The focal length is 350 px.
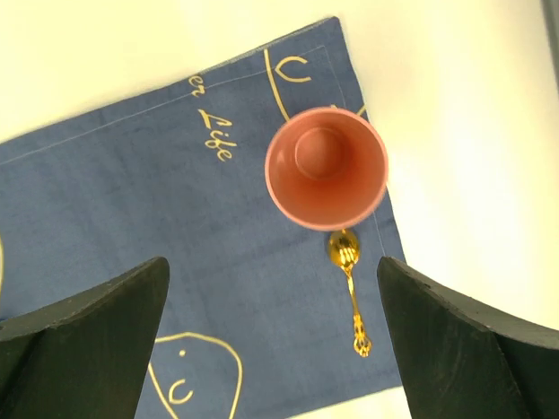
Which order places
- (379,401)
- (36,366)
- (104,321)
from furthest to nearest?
(379,401) > (104,321) > (36,366)

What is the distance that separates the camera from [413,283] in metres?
0.111

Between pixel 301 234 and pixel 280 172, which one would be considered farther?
pixel 301 234

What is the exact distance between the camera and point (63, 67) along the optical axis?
371 millimetres

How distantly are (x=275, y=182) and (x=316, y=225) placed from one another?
45 mm

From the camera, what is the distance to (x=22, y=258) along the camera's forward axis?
1.342 feet

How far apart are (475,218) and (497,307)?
0.360 ft

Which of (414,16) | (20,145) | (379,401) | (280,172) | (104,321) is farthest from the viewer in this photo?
(379,401)

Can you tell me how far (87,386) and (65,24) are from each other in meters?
0.403

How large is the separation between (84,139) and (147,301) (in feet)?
1.058

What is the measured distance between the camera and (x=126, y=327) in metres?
0.107

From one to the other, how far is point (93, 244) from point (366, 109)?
337 mm

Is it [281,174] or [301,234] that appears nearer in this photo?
[281,174]

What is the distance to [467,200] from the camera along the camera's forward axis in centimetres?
37.5

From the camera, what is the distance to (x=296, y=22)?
353mm

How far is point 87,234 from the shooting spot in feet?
1.311

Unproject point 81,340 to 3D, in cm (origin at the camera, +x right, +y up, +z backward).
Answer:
(-4.7, -3.1, -8.3)

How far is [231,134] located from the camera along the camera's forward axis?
373 mm

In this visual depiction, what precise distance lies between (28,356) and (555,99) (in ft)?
1.504

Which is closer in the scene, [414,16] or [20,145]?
[414,16]

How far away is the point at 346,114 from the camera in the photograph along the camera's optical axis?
0.782ft

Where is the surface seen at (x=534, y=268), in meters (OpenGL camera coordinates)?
(0.284, -0.066, -0.385)

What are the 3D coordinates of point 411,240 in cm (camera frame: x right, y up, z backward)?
(14.5, -3.4, -38.5)
